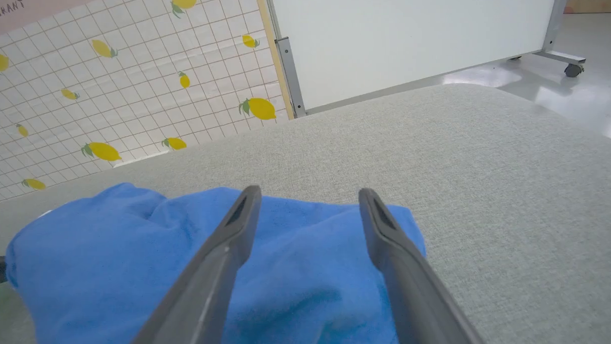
[request] The white panel at x=406, y=35 is how far from the camera?
A) 2094 millimeters
B) 962 millimeters
[reply] B
[request] The surface at x=89, y=338 is how far from the camera?
A) 209 millimeters
B) 127 millimeters
[reply] B
[request] The lemon-patterned tiled wall at x=104, y=81 is how far from the camera?
A) 164 millimeters
B) 1516 millimeters
C) 345 millimeters
D) 723 millimeters
[reply] D
[request] The surface at x=278, y=18 is how far from the camera?
A) 854 millimeters
B) 1332 millimeters
C) 547 millimeters
[reply] A
[request] The surface at x=533, y=44 is how far from the camera?
A) 4812 millimeters
B) 1067 millimeters
C) 2266 millimeters
D) 503 millimeters
[reply] B
